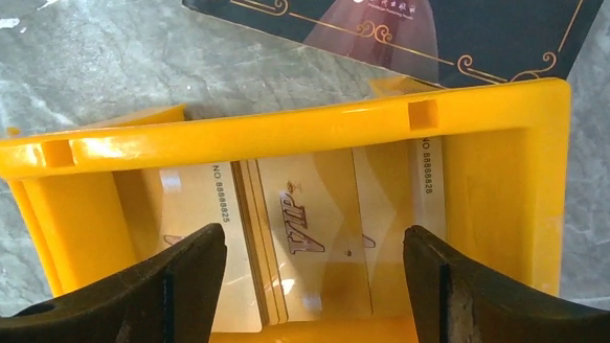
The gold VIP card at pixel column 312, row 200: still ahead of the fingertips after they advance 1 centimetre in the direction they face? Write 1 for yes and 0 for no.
1
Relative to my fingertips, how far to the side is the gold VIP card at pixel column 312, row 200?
left 0.4 centimetres
